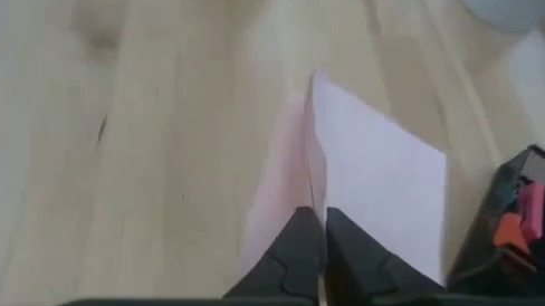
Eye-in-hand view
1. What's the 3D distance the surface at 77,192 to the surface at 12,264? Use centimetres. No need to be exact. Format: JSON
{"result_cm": 5}
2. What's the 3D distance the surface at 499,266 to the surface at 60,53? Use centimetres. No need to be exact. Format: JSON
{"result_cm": 36}
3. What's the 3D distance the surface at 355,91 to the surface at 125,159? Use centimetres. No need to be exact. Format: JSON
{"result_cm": 20}
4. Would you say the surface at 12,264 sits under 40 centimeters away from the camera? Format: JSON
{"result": true}
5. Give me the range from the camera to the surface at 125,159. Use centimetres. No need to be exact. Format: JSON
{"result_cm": 26}
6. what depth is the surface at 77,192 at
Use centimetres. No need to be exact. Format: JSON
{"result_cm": 24}
